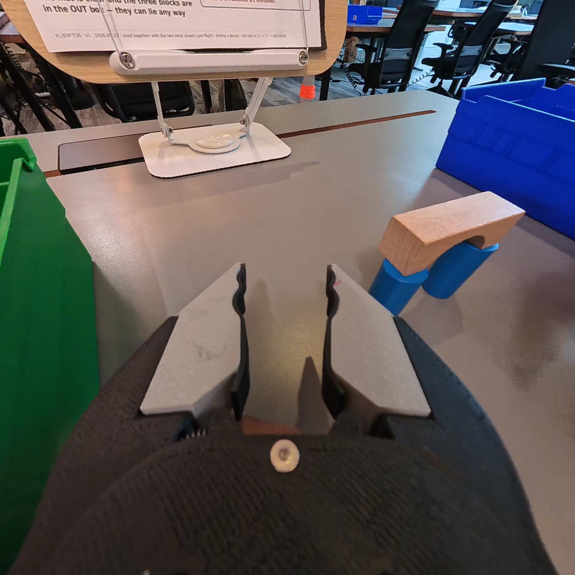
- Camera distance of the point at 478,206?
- That's 163 mm.
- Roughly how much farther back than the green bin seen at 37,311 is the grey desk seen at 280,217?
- The grey desk seen at 280,217 is farther by 180 mm.
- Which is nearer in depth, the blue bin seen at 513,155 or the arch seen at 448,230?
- The arch, it seems.
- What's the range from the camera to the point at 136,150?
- Roughly 391 mm from the viewpoint.
